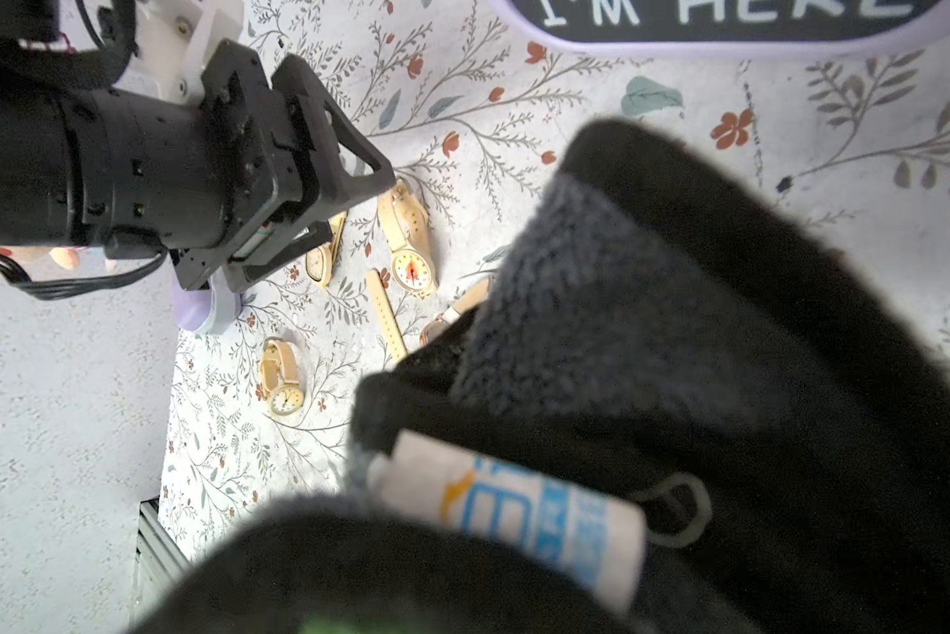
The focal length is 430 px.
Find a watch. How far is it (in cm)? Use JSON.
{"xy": [277, 366], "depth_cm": 43.2}
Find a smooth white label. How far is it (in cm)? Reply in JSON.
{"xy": [576, 529], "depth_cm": 5.9}
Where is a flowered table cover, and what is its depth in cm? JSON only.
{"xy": [908, 150], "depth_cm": 16.5}
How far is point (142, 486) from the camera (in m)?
0.68
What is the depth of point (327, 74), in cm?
39.6
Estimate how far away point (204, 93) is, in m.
0.18
